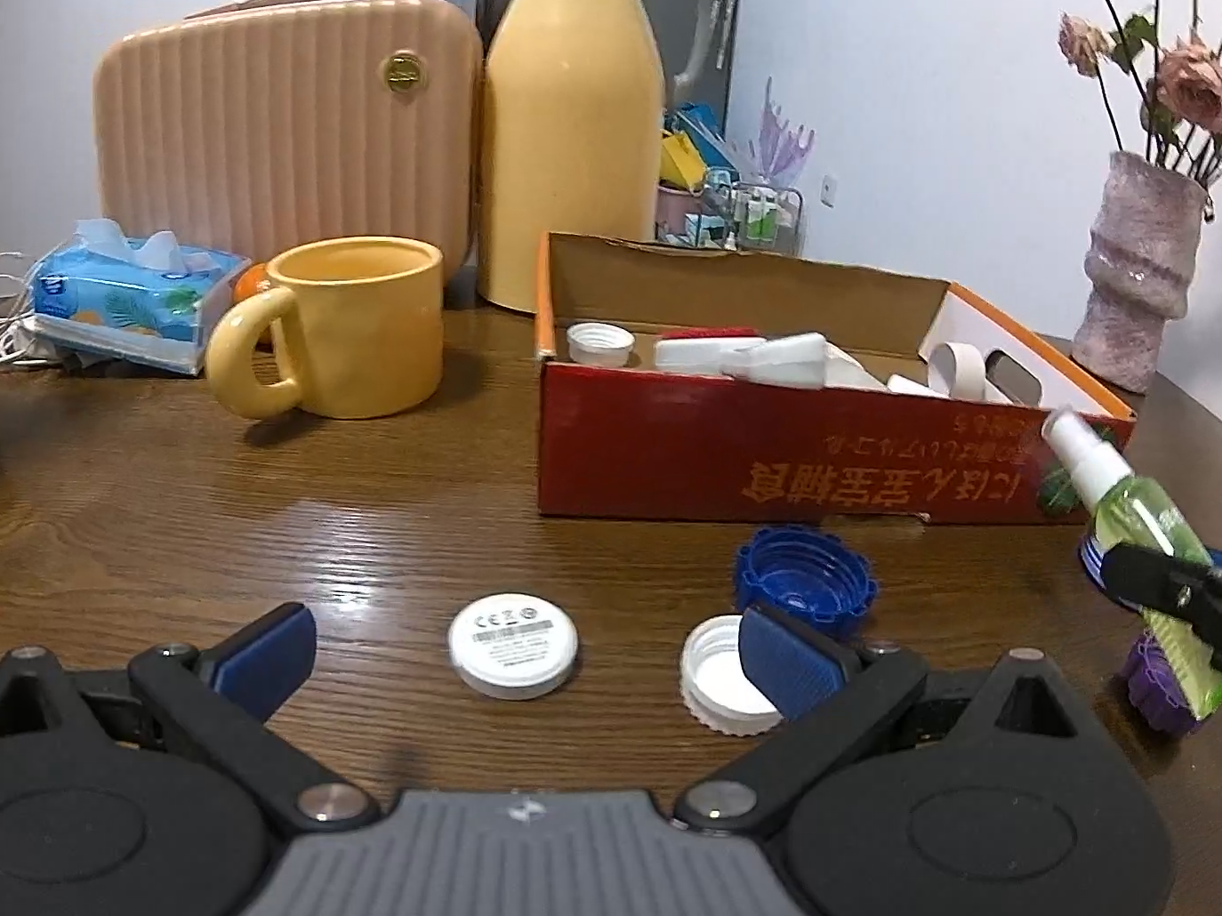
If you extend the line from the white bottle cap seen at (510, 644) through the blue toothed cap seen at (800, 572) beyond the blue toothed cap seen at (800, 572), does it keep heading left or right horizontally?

right

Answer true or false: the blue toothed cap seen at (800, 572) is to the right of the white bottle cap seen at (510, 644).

true

